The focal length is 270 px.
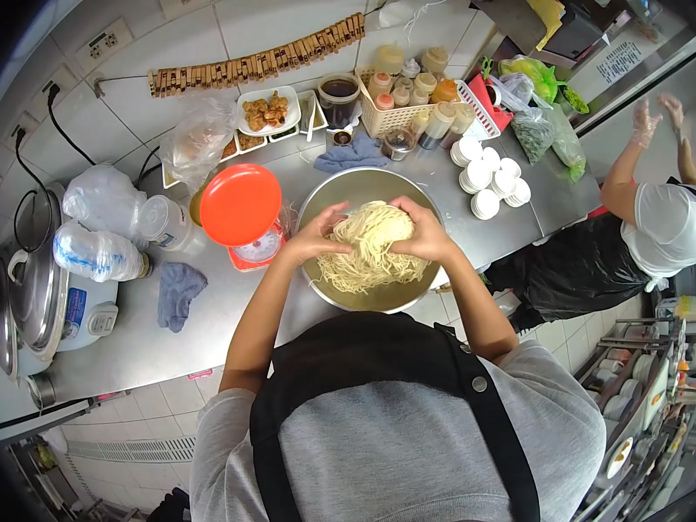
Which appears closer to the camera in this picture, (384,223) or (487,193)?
(384,223)

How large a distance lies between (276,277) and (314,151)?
401mm

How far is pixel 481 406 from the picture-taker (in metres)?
0.182

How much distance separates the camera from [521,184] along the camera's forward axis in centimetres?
60.8

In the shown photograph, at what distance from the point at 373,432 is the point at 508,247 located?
0.691 meters

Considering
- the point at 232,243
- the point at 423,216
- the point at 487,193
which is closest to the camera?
the point at 423,216

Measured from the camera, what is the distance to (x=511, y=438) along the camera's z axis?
147mm

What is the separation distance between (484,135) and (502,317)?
628mm

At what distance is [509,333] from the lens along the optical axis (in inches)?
13.95

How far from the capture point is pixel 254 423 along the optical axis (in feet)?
0.686

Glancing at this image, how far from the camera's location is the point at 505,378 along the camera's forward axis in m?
0.219

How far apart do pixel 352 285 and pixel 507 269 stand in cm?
100.2

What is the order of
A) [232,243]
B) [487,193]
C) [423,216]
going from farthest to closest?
[487,193] → [232,243] → [423,216]

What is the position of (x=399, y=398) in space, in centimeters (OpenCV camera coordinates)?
(4.5, 12.4, 21.5)

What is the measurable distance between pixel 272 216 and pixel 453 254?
12.61 inches

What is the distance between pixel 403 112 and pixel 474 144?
218 mm

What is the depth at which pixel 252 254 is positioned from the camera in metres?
0.571

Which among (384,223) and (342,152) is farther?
(342,152)

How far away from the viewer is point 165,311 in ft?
1.776

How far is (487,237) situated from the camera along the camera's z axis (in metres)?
0.664

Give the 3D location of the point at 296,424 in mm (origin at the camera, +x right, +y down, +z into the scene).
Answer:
(-45, 138, 192)

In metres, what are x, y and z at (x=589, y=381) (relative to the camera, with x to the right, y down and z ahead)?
(1.657, 0.852, 1.140)

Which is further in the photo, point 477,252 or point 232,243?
point 477,252
